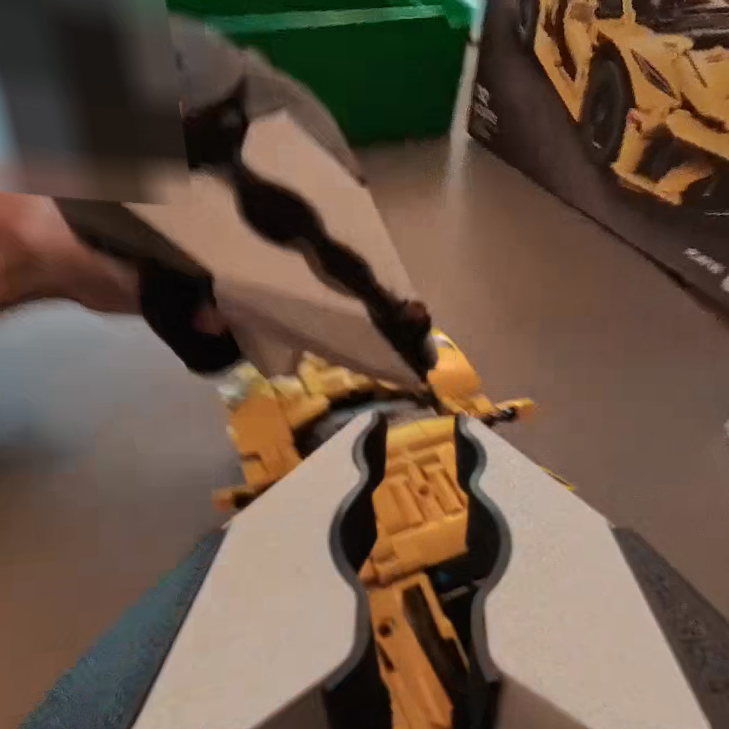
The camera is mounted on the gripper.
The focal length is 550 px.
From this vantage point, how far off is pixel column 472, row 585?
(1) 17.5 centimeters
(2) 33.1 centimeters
(1) 17.5 centimeters
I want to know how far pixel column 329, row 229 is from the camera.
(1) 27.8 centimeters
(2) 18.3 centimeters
(2) 18.3 centimeters
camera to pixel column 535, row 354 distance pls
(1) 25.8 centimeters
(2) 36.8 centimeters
(2) 36.8 centimeters
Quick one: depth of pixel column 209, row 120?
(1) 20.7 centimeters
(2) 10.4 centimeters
(1) 20.7 centimeters
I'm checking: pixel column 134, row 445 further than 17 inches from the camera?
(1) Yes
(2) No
(2) No
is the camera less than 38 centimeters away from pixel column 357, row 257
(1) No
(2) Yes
(2) Yes
